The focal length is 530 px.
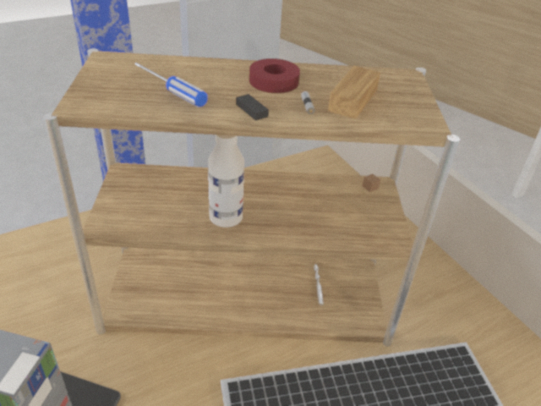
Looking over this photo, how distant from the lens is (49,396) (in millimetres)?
667

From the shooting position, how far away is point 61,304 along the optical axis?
960 mm

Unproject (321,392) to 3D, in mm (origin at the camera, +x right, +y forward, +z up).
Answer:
(81, 836, -298)

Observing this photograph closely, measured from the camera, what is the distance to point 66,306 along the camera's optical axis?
95.8cm

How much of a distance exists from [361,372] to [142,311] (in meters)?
0.392

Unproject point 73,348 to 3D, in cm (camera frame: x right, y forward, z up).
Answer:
(-33.1, 89.1, -24.5)

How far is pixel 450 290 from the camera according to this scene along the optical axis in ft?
3.413

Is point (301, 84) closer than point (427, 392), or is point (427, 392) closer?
point (301, 84)

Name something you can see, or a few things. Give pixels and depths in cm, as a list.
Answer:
- block (252, 106): 67.6 cm
- bottle (226, 182): 76.4 cm

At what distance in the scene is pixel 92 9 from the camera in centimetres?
166.6

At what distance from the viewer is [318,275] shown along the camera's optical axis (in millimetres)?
1025

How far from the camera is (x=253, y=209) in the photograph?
856 mm

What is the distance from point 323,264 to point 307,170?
0.337 m

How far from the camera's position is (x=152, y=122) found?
65.6 cm

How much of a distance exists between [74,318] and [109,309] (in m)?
0.063

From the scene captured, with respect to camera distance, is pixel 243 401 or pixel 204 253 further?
pixel 204 253

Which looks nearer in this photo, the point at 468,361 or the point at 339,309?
the point at 468,361

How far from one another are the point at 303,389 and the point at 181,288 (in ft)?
0.972
